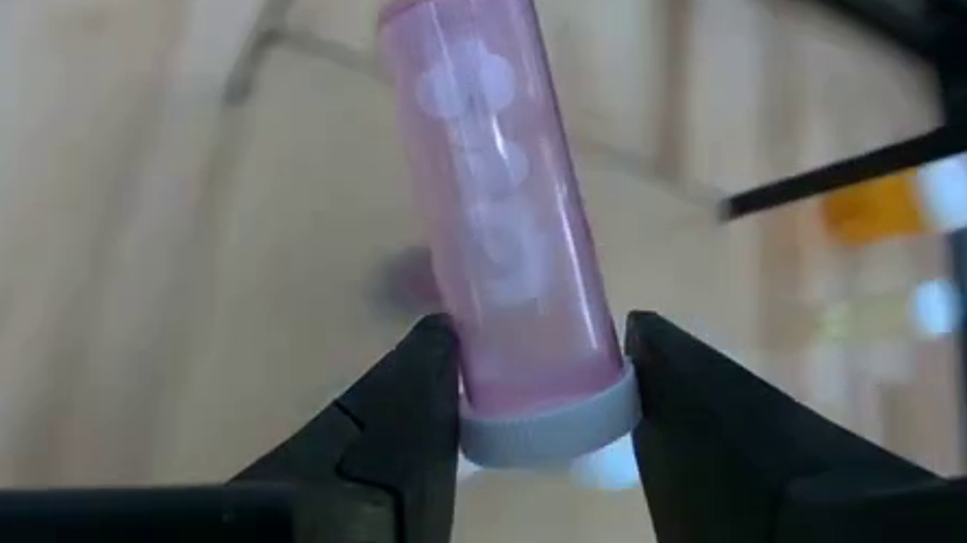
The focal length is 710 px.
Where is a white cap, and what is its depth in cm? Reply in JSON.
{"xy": [935, 305], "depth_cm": 32.6}
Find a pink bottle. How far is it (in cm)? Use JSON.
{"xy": [548, 405], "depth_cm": 9.1}
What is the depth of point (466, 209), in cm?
9.4
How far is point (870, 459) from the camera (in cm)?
6.3
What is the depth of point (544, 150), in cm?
9.7
